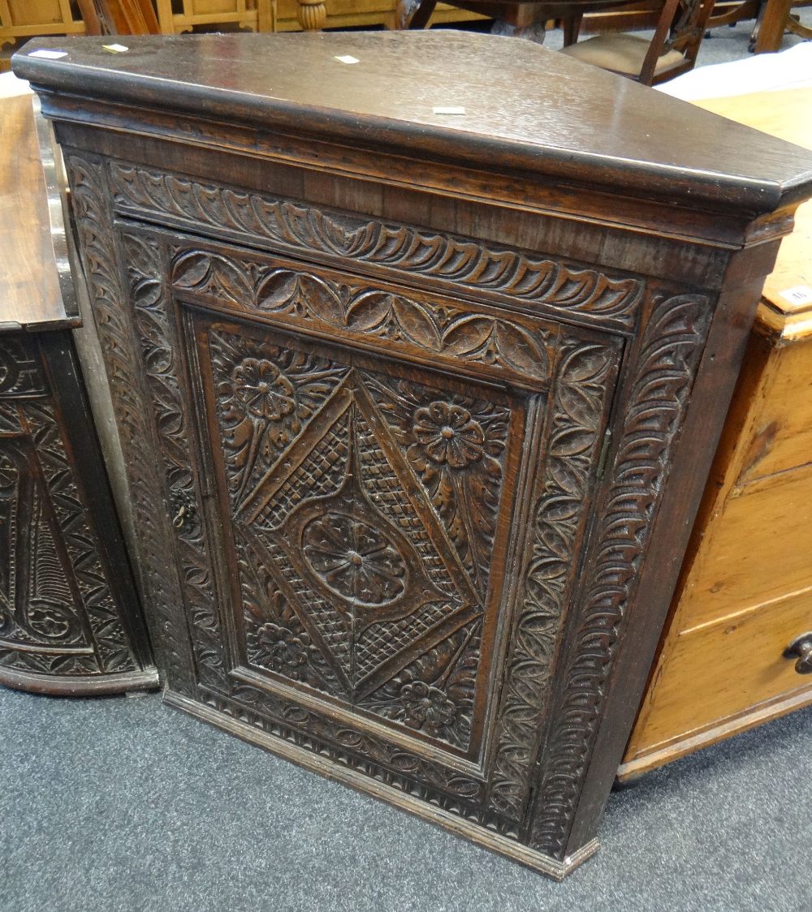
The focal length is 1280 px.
Distance between point x=501, y=346 and point x=449, y=130 please
Measure in meters. A rough figure will do. Return JSON.
Answer: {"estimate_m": 0.3}
Could you estimate how far point x=264, y=290 is from the camera? Measure in meters. A rough figure will do. Return JSON.
Answer: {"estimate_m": 1.6}
I need to know which of point x=449, y=130 and the base molding located at x=386, y=793 is farther from the camera. Return JSON.
Answer: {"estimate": "base molding located at x=386, y=793"}
How far does the camera sit from point x=224, y=258? Measure in meters. A rough figure will do. Return JSON.
Answer: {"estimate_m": 1.6}
